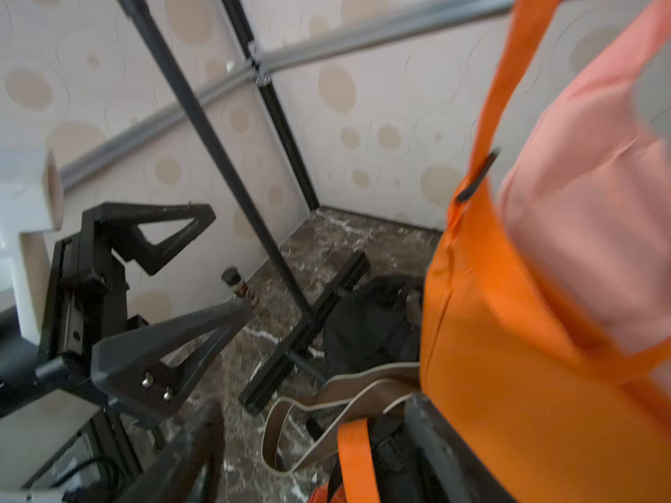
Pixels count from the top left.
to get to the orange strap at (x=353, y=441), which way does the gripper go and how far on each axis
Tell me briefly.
Approximately 0.044 m right, 0.266 m down and 0.156 m forward.
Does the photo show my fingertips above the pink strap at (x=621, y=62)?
No.
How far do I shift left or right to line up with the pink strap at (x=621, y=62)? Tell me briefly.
For the pink strap at (x=621, y=62): 0.152 m right.
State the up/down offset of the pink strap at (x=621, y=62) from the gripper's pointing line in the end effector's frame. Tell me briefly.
Shift 0.095 m up to line up.
